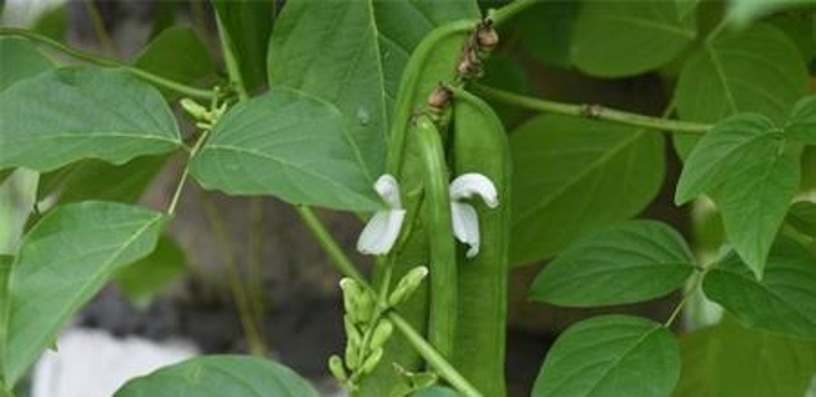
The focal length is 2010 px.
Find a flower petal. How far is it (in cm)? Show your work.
Pixel: (466, 225)
Edges: (456, 202), (474, 256)
Size in the image = sqrt((474 - 456)^2 + (256 - 202)^2) = 57 px
Physical size: about 2.6 cm
Distance from the camera = focal length * physical size / size in the image = 2010 * 2.6 / 57 = 91.7 cm
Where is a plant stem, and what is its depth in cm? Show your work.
Pixel: (593, 113)
Edges: (474, 87), (706, 131)
Size in the image = sqrt((706 - 474)^2 + (131 - 87)^2) = 236 px
Physical size: about 12.2 cm
Distance from the camera = focal length * physical size / size in the image = 2010 * 12.2 / 236 = 103.9 cm
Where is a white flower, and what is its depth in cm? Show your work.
Pixel: (466, 211)
Edges: (468, 256), (474, 173)
Size in the image = sqrt((474 - 468)^2 + (256 - 173)^2) = 83 px
Physical size: about 3.8 cm
Distance from the camera = focal length * physical size / size in the image = 2010 * 3.8 / 83 = 92.0 cm
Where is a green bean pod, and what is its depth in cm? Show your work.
Pixel: (439, 240)
Edges: (425, 115), (448, 358)
Size in the image = sqrt((448 - 425)^2 + (358 - 115)^2) = 244 px
Physical size: about 10.8 cm
Distance from the camera = focal length * physical size / size in the image = 2010 * 10.8 / 244 = 89.0 cm
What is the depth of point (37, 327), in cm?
79.2
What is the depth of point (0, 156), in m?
0.88
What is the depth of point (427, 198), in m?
0.89
